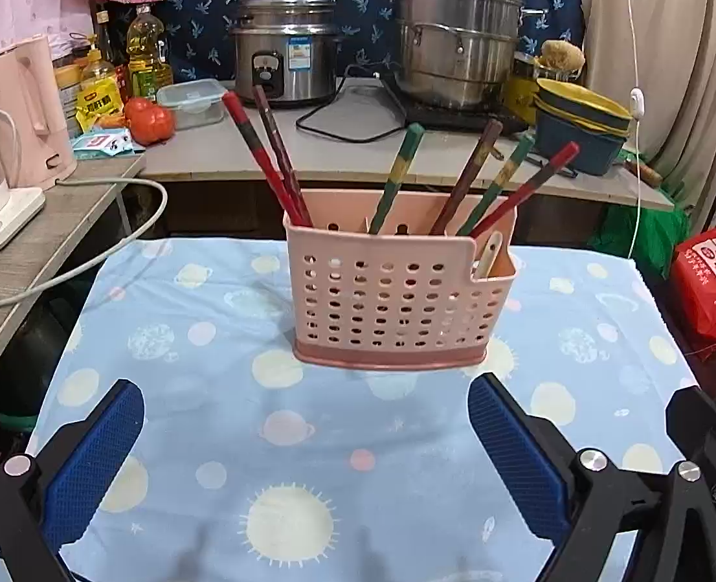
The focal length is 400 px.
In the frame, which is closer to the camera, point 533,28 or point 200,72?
point 533,28

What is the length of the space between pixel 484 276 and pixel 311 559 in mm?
271

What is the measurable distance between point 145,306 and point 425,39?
67.7cm

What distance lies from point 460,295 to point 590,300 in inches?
10.12

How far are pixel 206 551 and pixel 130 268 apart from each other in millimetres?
344

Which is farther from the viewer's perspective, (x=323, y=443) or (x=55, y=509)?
(x=323, y=443)

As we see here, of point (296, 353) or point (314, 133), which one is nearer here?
point (296, 353)

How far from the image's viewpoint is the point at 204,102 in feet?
2.242

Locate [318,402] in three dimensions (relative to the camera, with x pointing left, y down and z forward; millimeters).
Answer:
(32, 96, 330)

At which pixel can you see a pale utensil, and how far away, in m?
(488, 252), 0.344 m

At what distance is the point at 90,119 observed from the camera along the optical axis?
627 millimetres

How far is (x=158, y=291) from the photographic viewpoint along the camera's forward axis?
0.410 m

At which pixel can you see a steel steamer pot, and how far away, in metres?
(458,28), 0.614 metres

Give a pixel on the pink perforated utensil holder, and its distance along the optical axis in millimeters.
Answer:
(402, 291), 301 millimeters

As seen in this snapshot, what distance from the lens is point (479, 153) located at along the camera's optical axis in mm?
291

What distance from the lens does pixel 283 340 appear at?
379mm

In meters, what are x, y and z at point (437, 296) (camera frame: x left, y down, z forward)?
(-0.063, 0.004, 0.307)

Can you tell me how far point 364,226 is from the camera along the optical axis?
33.3 centimetres

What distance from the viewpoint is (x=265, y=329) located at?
387mm

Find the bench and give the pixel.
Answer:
(186, 412)

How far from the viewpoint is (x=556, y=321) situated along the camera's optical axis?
16.34 inches

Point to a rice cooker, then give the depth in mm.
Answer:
(289, 57), 718 mm
